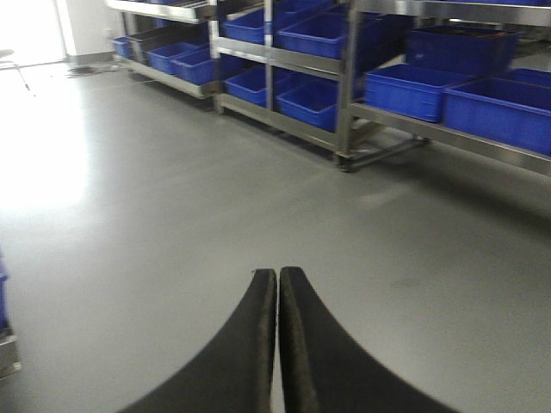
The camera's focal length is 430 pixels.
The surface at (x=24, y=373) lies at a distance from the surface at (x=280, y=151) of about 164.0cm.
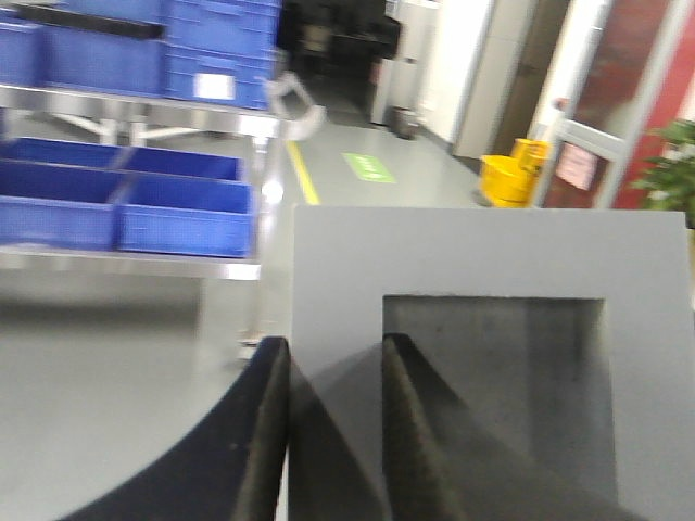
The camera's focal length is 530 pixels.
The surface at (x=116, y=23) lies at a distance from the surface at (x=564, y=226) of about 163.7cm.
